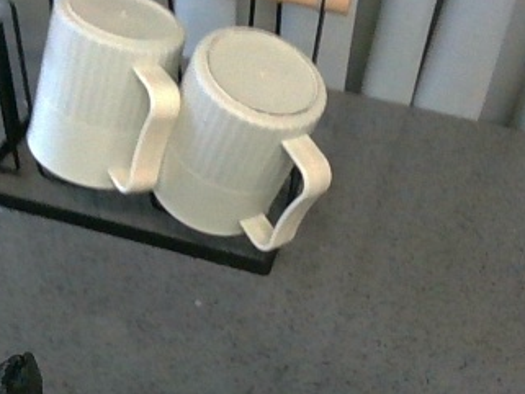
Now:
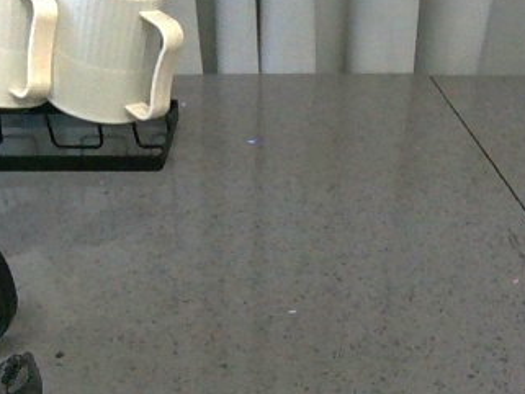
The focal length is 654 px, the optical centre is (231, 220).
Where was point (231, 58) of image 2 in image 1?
[383, 74]
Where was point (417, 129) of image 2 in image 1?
out of view
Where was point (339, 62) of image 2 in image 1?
[510, 105]
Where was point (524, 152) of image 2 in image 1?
out of view
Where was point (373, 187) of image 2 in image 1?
[515, 374]
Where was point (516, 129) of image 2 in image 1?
out of view
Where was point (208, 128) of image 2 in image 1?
[334, 204]
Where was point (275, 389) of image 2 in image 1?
out of view
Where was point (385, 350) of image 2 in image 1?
out of view
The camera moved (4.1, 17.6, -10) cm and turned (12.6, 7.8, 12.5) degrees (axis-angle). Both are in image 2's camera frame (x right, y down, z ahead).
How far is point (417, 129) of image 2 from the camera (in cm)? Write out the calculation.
Same point in image 1: out of view, so can't triangulate
Estimated depth ≈ 59.8 cm
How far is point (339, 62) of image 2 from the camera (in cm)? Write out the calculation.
Same point in image 1: (510, 105)
Lens distortion: small
With the camera's turn undone = (510, 105) rotated by (-12.6, -7.8, -12.5) degrees = (392, 207)
Shift in y = 207 - 62 = 145 px
Pixels from centre = 207 - 220 = -13 px
Depth = (focal length · move down - pixels from centre · move ahead) / shift = (654 · 17.6 - (-13) · (-10)) / 145 = (11510.4 - 130) / 145 = 11380.4 / 145 = 78.5 cm
